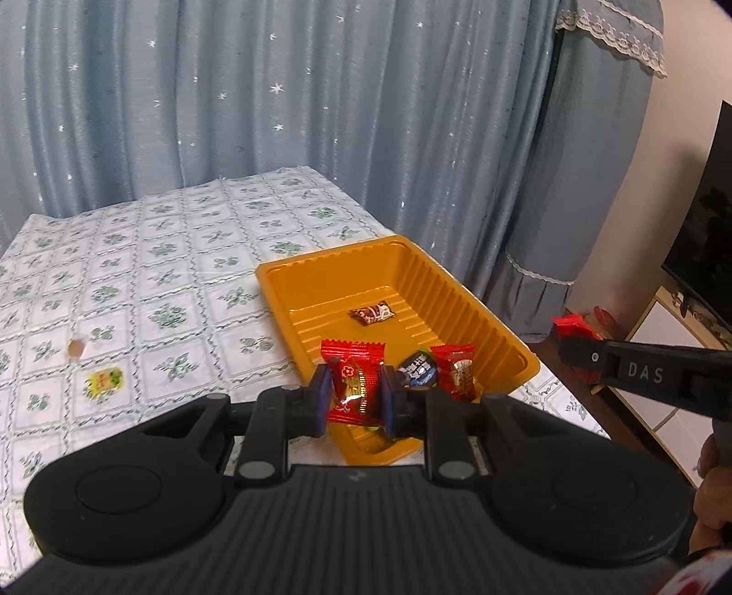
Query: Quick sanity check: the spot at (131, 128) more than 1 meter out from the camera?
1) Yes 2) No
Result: 2)
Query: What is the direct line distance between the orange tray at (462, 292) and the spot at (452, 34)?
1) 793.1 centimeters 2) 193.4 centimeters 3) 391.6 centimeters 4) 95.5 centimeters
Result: 4)
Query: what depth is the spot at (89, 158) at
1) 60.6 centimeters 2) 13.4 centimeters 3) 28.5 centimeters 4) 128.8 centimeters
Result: 1)
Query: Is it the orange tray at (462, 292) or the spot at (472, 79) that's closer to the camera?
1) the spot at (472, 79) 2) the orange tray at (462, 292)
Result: 2)
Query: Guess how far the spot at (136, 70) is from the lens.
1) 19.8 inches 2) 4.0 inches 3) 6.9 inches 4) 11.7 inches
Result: 1)
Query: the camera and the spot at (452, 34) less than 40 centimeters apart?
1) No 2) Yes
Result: 1)
